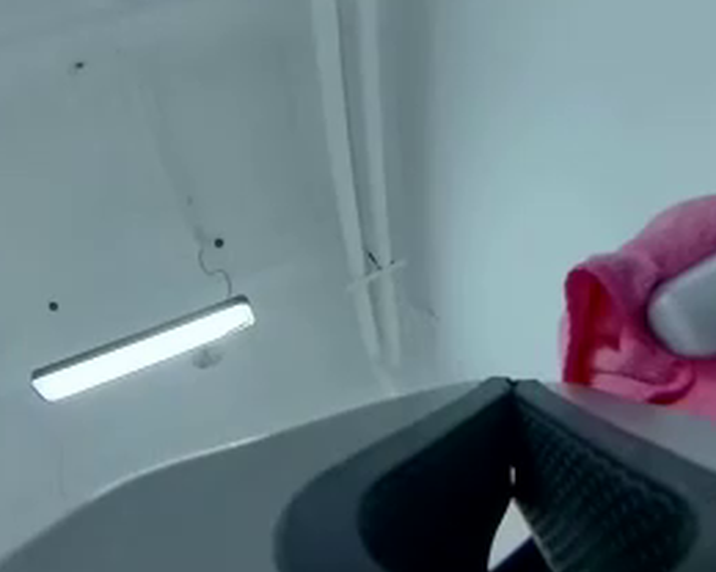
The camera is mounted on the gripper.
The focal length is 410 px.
Prompt: Could you tell me how far apart point (618, 202) and point (133, 166) really are?
A. 51 centimeters
B. 446 centimeters
C. 216 centimeters
D. 105 centimeters
Response: C

Prompt: i need the depth for point (227, 400)
A. 216 centimeters
B. 149 centimeters
C. 453 centimeters
D. 313 centimeters
Response: D

Prompt: Which object lies further away from the lens, point (229, 290) or point (618, 202)?
A. point (229, 290)
B. point (618, 202)
Response: A

Prompt: Distance of point (348, 339) from the lens?
A. 80 centimeters
B. 162 centimeters
C. 328 centimeters
Response: C

Prompt: Work out how far point (565, 20) is from the camera's viewpoint.
A. 52 centimeters
B. 91 centimeters
Response: B

Prompt: Let me check the distance from point (227, 400) to point (229, 290).
A. 191 centimeters
B. 408 centimeters
C. 89 centimeters
Response: C

